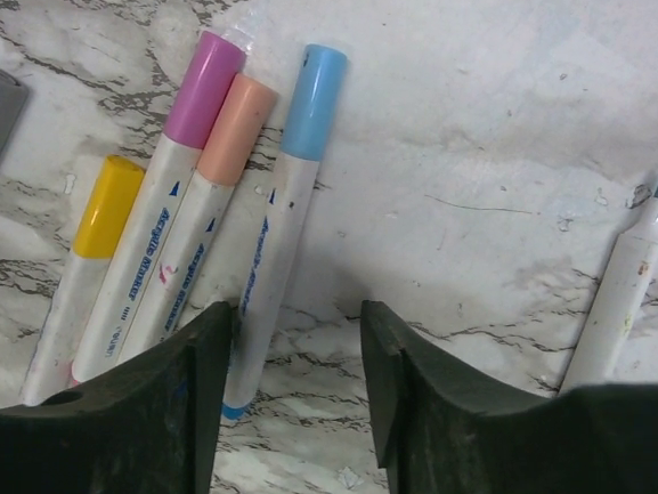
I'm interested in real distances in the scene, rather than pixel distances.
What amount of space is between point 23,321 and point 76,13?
101 mm

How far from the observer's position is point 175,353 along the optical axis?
0.315 feet

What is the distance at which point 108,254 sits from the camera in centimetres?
13.8

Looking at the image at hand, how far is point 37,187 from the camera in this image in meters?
0.137

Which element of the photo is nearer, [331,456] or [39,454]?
[39,454]

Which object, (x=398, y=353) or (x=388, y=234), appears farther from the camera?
(x=388, y=234)

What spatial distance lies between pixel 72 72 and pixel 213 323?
0.275 ft

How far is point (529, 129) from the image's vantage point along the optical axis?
0.138 meters

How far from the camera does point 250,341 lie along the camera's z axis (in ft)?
0.479

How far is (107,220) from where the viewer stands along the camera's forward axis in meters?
0.133

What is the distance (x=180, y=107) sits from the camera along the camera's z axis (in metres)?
0.123

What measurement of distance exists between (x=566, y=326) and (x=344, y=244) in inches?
3.34

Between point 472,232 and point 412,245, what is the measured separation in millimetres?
20

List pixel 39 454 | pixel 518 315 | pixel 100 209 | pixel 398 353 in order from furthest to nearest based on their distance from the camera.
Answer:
pixel 518 315, pixel 100 209, pixel 398 353, pixel 39 454

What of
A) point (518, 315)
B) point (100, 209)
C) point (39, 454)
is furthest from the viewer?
point (518, 315)

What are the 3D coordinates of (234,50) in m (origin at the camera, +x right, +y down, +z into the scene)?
(-0.026, -0.054, 0.123)

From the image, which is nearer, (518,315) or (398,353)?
(398,353)

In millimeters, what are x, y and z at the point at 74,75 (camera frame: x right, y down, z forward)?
(-74, -50, 128)

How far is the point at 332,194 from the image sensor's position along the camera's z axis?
0.465ft

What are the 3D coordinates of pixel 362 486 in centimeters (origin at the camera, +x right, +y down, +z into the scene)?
(1.3, 9.6, 17.7)

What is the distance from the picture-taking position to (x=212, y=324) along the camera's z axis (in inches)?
4.66

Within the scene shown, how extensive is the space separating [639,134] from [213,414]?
15.1 cm

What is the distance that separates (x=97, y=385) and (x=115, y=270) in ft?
0.222
